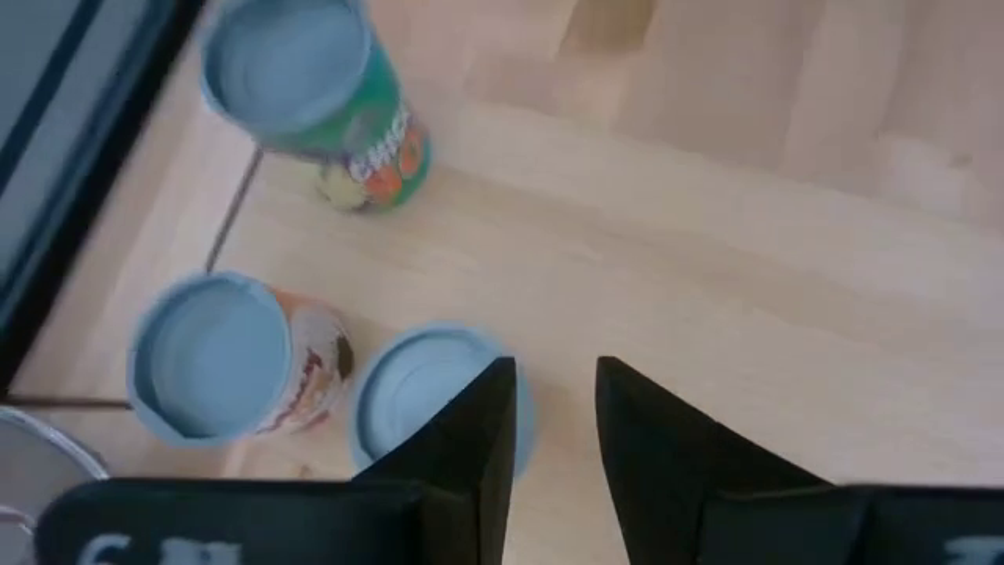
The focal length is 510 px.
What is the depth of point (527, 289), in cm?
23.4
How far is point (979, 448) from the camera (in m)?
0.20
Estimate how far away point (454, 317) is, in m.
0.23
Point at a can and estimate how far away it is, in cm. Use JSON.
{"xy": [301, 83], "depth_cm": 17.8}
